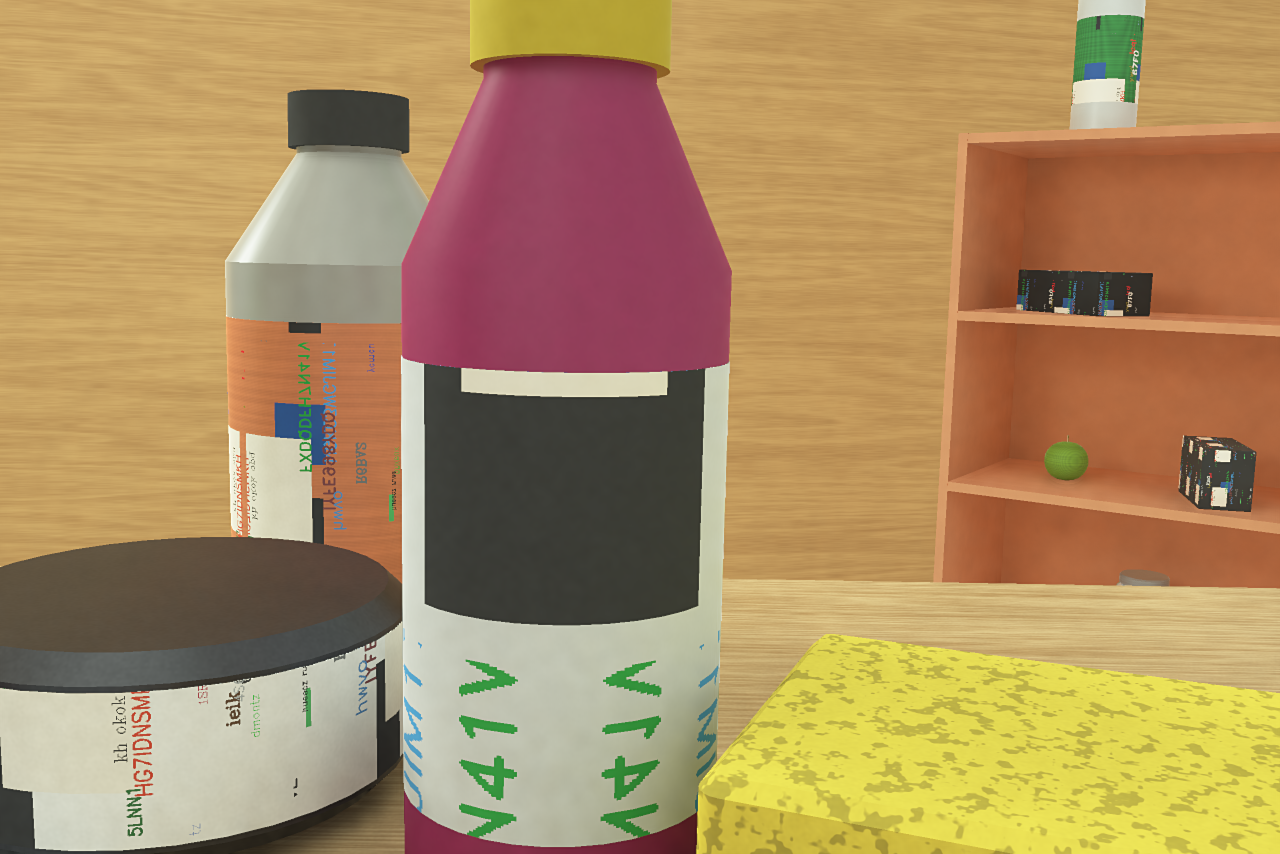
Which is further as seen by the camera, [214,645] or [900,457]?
[900,457]

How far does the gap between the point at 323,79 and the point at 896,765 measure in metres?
2.444

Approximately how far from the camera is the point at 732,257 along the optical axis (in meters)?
2.596

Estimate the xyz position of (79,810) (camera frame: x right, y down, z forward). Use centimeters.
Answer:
(-8.5, 5.8, 18.6)

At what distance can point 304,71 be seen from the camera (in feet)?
7.829

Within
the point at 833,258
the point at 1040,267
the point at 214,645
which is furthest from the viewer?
the point at 833,258

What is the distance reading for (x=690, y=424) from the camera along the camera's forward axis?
174mm

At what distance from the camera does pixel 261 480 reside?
0.297 metres

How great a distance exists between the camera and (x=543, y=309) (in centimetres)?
16.4

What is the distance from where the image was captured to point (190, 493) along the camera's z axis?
2459 millimetres

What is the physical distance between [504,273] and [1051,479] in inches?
71.65

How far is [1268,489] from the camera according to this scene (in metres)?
1.820

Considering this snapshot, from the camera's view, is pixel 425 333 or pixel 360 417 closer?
pixel 425 333

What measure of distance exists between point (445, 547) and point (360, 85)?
2.396m

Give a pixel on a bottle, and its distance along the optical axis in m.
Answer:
[563,452], 0.167 m

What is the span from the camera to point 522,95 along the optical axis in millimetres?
172

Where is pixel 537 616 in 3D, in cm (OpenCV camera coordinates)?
(-1.4, 2.6, 17.0)

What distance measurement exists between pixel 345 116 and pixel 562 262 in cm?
15.5
